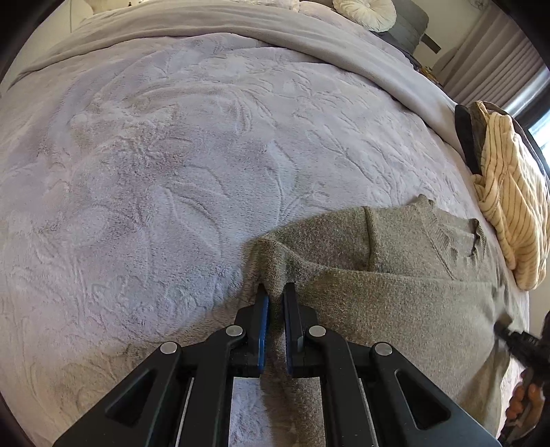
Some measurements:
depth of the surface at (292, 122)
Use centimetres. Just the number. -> 16.2
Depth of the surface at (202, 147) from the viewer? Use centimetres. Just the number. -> 12.5
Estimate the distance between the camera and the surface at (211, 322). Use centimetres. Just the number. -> 9.5
